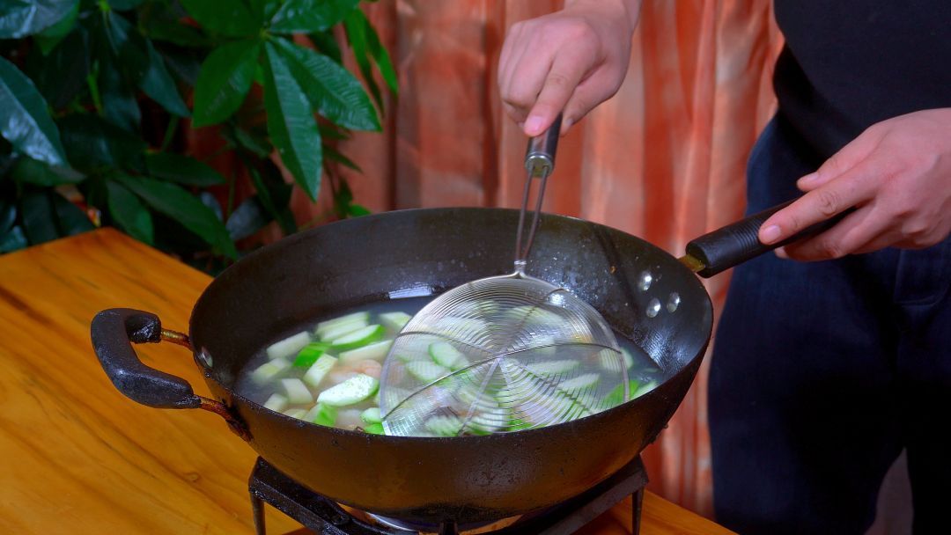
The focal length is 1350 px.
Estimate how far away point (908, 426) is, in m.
1.155
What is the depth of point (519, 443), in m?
0.728
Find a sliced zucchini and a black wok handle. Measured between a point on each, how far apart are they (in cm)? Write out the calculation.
Sliced zucchini: at (350, 391), depth ≈ 91.7 cm
Black wok handle: at (746, 241), depth ≈ 89.2 cm
Difference in the image plane ≈ 28.4 cm
Depth difference = 91.7 - 89.2 = 2.5 cm
Straight-line distance = sqrt(difference in the image plane^2 + depth difference^2) = sqrt(28.4^2 + 2.5^2) = 28.5 cm
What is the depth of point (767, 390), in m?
1.202
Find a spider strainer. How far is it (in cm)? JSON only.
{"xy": [502, 348], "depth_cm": 92.3}
